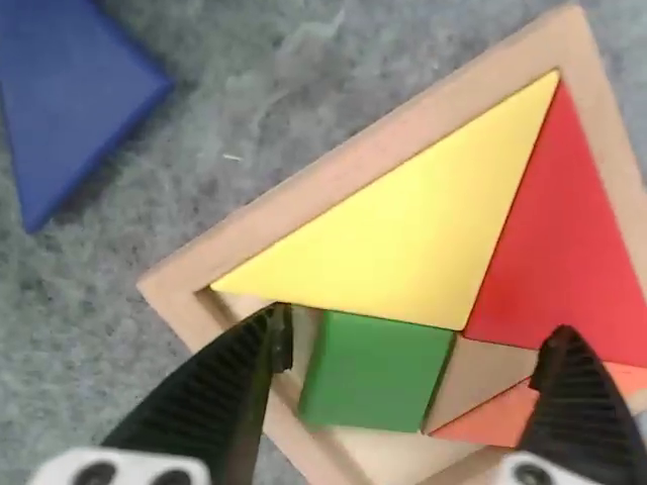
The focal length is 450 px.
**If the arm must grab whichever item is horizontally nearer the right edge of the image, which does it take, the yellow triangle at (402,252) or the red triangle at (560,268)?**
the red triangle

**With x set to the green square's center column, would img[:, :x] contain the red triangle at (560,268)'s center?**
no

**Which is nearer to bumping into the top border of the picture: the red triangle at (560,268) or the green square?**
the red triangle

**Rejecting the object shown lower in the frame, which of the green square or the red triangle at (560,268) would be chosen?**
the red triangle

